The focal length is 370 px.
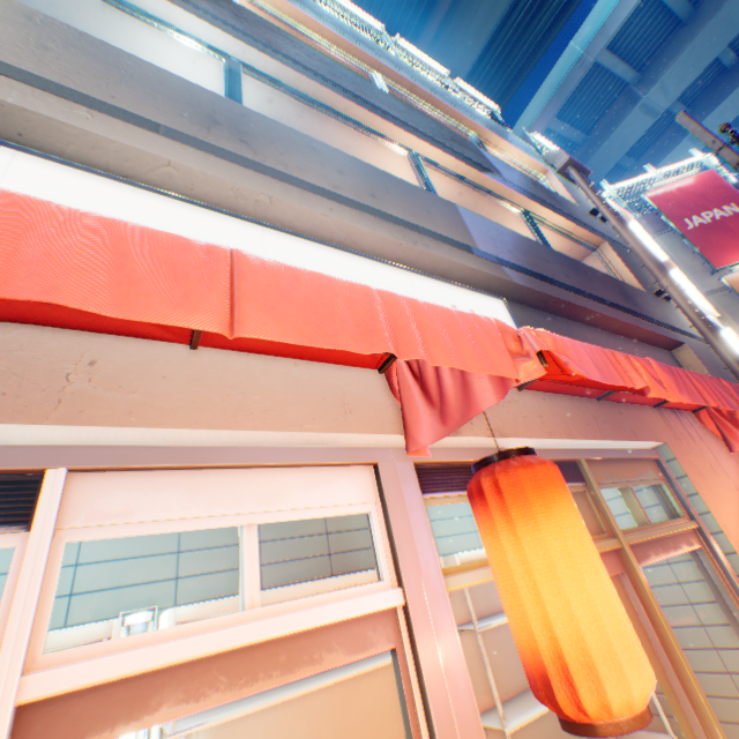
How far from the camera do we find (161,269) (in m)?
0.94

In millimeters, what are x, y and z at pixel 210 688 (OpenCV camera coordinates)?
(-613, 1233, 1427)

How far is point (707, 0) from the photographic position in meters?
18.6

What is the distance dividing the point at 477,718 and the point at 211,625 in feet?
4.39

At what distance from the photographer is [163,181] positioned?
9.17 feet

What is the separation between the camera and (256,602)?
5.48 ft

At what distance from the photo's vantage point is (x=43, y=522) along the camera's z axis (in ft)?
4.57

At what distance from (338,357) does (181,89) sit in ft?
9.69

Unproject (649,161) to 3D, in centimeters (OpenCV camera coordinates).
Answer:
(1934, -1439, 2552)

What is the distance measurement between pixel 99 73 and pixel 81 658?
3.76 m

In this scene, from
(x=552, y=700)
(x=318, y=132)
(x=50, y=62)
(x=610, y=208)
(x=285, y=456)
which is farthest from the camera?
(x=610, y=208)

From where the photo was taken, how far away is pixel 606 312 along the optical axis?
5.84 meters

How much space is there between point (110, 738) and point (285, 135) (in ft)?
14.5

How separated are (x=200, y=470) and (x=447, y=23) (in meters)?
23.3

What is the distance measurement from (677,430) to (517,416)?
307cm

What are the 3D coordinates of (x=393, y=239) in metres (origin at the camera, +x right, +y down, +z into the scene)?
(0.24, -1.30, 3.69)

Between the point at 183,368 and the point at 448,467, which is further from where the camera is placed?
the point at 448,467

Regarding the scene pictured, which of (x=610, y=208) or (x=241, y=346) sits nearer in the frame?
(x=241, y=346)

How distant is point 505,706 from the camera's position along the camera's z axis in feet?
11.4

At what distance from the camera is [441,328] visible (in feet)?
4.70

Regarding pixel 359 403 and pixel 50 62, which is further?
pixel 50 62

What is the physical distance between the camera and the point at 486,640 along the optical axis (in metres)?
3.90

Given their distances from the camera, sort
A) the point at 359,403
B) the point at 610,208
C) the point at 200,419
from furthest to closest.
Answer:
the point at 610,208 > the point at 359,403 > the point at 200,419
